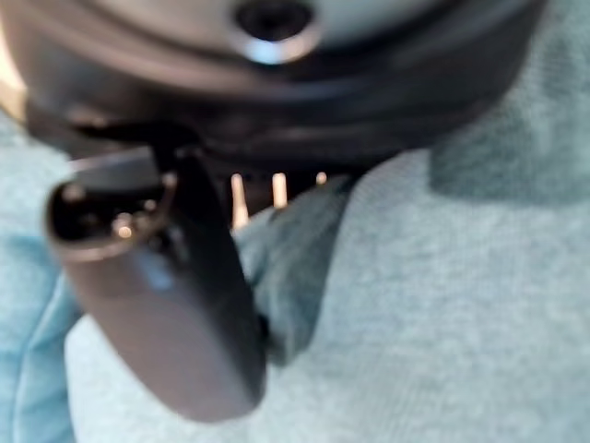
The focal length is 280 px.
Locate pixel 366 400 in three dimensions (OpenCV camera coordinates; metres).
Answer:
(0.023, 0.055, 0.090)

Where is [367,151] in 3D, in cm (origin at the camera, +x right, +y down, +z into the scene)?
(1.8, -1.9, 6.7)

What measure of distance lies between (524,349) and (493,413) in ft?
0.06

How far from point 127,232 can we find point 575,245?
0.352ft

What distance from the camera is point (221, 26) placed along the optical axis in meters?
0.04

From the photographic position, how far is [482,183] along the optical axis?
0.253 ft

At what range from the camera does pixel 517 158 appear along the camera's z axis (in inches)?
2.91

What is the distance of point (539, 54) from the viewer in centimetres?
7.6

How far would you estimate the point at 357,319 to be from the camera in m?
0.09

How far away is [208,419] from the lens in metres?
0.10

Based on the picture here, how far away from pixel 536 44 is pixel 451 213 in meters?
0.05

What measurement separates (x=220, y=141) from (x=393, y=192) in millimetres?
54

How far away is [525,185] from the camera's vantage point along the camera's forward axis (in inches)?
2.89

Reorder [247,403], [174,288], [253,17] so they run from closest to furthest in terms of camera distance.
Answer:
[253,17] < [174,288] < [247,403]

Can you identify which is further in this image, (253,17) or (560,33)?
(560,33)

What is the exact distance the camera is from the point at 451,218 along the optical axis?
0.08 m

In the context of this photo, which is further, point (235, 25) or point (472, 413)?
point (472, 413)

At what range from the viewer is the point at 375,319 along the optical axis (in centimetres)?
8.8

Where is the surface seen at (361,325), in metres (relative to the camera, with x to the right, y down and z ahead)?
(0.022, 0.031, 0.090)

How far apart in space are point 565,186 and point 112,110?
0.359ft

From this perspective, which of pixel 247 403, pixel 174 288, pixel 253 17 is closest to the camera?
pixel 253 17

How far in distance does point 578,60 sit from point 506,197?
43 millimetres

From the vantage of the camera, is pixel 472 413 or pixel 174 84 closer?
pixel 174 84
